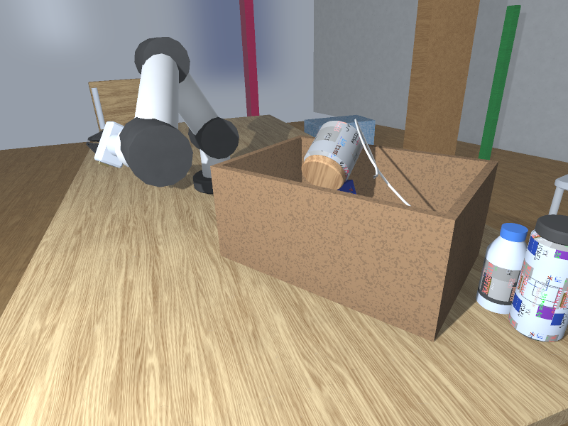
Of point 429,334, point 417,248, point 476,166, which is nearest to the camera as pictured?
point 417,248

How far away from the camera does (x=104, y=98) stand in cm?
197.6

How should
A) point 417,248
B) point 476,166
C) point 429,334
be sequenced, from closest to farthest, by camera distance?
point 417,248, point 429,334, point 476,166

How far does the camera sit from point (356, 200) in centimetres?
46.5

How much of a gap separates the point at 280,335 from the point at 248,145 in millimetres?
1034

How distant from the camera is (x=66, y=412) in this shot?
393mm

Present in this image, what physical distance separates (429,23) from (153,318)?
207.6 centimetres

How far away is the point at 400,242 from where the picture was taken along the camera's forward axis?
0.449 metres

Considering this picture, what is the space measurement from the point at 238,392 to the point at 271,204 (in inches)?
10.15

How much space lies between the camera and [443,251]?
42.0cm

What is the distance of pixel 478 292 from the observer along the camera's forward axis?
1.763ft

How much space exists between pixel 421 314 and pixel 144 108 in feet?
1.809

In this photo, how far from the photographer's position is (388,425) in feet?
1.212

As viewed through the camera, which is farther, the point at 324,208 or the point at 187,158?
the point at 187,158

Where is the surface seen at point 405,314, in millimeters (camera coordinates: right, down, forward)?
(156, 131, 481)

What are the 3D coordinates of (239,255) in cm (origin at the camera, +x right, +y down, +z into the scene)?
(-7.7, 7.3, 64.6)

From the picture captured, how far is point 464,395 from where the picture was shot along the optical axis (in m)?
0.399

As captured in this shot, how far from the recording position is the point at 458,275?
512mm

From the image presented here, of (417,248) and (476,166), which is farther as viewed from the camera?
(476,166)

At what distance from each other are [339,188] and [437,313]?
26.0 centimetres

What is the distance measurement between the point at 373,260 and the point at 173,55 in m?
0.626

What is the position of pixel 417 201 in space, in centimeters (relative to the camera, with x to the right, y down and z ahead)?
(24.4, -2.0, 67.8)
